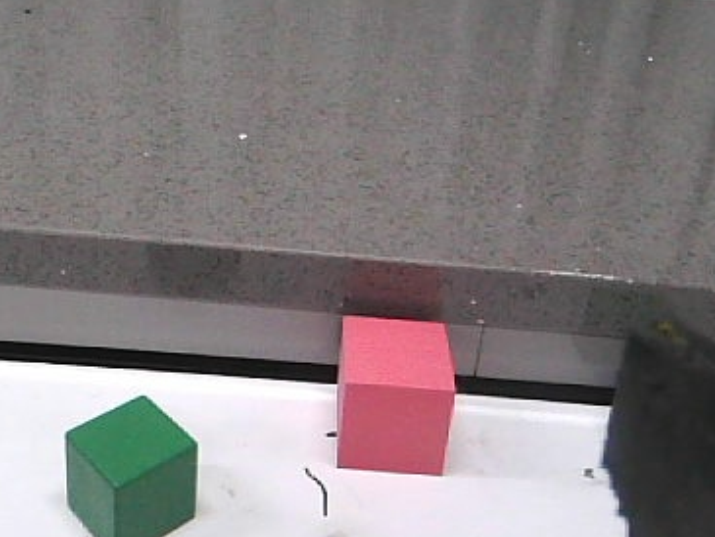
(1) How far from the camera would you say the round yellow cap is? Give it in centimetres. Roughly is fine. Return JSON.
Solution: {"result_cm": null}
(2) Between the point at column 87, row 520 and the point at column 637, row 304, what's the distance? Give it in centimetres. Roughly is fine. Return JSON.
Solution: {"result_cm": 33}
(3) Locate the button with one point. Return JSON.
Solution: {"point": null}
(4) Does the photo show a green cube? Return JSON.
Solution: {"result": true}
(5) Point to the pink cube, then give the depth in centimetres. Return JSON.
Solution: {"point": [394, 394], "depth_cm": 52}
